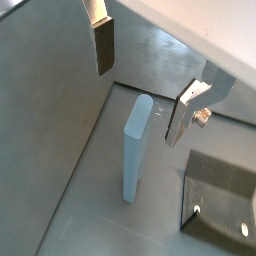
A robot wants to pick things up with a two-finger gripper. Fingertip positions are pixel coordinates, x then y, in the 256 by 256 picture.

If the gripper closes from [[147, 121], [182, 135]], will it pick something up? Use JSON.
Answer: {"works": false, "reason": "finger_hits_object"}

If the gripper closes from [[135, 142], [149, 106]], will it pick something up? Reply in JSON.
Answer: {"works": false, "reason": "finger_hits_object"}

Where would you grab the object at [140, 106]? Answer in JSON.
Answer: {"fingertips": [[122, 127], [153, 143]]}

